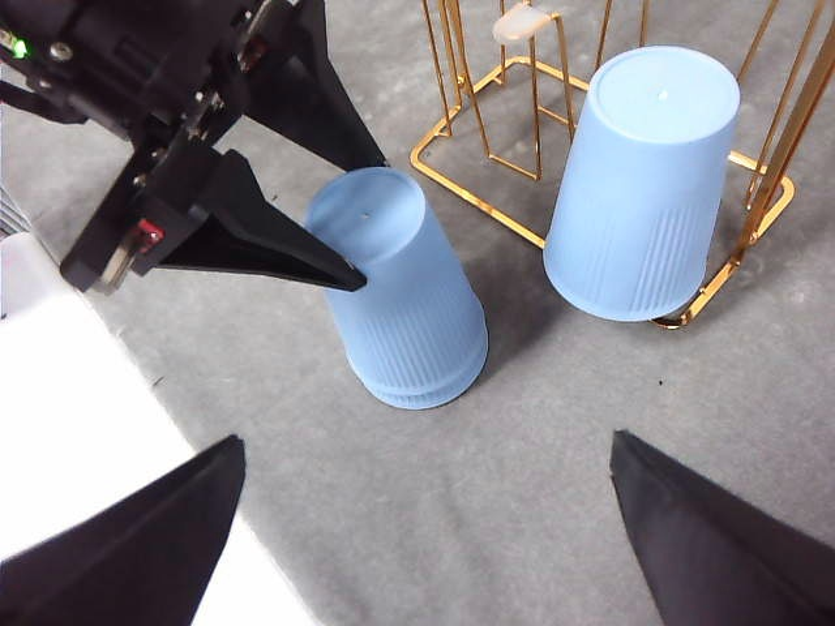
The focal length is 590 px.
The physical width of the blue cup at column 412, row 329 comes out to 6.7cm.
